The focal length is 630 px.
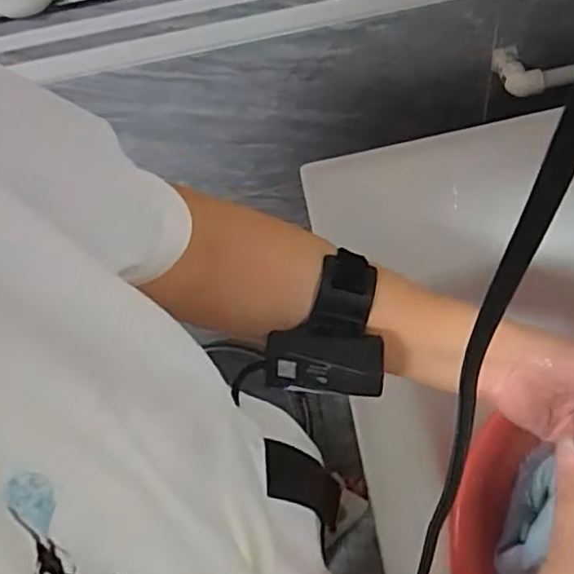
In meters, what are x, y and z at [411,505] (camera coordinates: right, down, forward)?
(0.108, 0.178, 0.557)

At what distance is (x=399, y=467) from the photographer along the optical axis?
565mm

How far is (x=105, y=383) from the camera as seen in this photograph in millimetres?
291

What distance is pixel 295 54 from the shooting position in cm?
78.0

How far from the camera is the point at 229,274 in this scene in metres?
0.400

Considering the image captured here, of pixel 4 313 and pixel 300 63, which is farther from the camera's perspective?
pixel 300 63

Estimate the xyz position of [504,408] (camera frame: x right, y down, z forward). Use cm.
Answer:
(14.5, 7.8, 41.8)

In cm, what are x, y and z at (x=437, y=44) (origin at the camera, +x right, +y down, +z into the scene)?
(20.7, -33.6, 80.8)

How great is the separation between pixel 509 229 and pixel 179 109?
457 mm

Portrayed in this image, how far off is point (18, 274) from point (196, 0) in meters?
0.520

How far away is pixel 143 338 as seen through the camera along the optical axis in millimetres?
315

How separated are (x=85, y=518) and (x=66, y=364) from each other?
0.062 m

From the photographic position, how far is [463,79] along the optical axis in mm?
855

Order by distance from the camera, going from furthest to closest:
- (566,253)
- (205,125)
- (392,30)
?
(205,125) → (392,30) → (566,253)

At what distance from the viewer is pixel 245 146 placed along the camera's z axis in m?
0.923

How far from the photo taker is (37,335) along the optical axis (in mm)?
269

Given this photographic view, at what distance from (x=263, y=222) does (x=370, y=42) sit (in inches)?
18.95

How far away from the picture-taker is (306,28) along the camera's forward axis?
0.742 m

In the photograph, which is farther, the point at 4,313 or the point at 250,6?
the point at 250,6

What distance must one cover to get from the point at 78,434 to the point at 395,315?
201 millimetres

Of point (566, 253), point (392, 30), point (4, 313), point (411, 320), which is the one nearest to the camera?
point (4, 313)

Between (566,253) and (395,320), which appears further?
(566,253)
